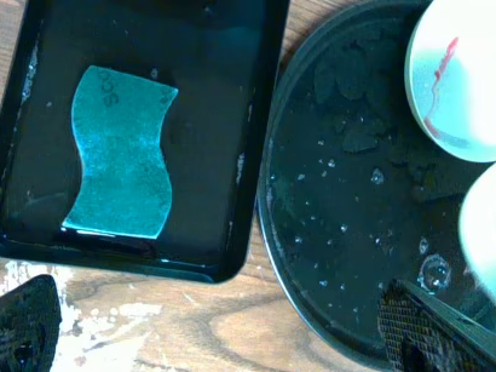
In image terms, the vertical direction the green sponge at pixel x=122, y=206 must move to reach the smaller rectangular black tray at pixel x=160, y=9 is up.
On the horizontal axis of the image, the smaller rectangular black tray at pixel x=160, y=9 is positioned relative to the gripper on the left.
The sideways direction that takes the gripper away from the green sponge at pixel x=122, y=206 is right.
